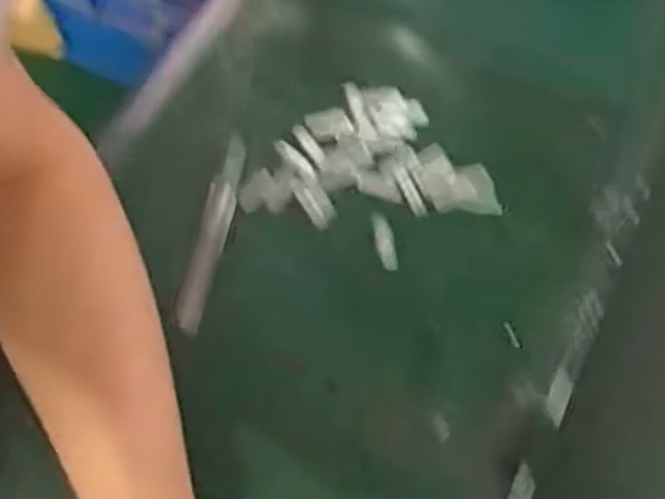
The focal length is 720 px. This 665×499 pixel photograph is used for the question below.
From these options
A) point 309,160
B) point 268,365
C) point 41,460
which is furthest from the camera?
point 309,160

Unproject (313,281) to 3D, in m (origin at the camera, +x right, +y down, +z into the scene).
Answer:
(-0.011, 0.018, 0.410)

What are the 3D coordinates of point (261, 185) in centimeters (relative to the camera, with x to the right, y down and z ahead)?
(-4.2, -3.8, 42.5)

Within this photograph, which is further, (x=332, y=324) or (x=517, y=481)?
(x=332, y=324)

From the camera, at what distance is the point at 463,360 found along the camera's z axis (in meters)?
0.388

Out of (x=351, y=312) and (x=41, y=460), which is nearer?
(x=41, y=460)

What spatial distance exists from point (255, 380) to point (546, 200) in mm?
202

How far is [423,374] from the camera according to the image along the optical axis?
38.7 cm

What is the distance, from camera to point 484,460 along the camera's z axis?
365 mm

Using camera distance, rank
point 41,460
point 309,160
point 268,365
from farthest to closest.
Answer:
point 309,160
point 268,365
point 41,460

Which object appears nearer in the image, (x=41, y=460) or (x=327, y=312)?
(x=41, y=460)

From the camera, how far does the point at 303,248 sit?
1.368ft

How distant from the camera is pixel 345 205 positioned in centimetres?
42.8

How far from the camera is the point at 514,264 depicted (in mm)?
410

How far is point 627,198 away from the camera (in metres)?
0.438

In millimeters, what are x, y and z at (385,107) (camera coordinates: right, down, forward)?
(33, -88, 450)

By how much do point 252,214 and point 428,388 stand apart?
0.141 m

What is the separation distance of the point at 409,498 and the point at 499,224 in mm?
163

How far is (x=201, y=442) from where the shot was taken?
371mm

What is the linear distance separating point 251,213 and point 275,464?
142 mm

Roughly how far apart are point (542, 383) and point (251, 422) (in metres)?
0.153

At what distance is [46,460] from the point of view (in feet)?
1.161

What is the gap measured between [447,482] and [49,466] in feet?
0.650
